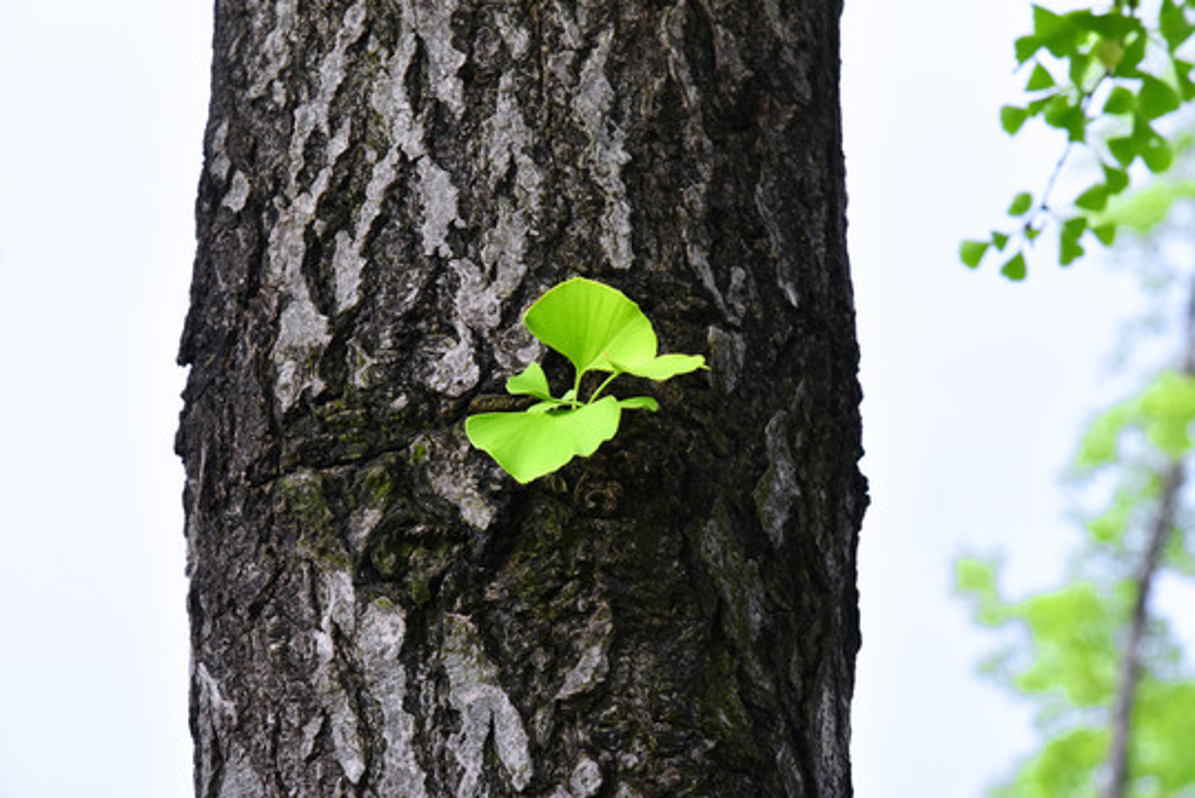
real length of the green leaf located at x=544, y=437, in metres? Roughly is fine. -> about 0.05 metres
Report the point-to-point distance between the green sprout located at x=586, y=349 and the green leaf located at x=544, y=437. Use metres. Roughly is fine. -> about 0.05 metres
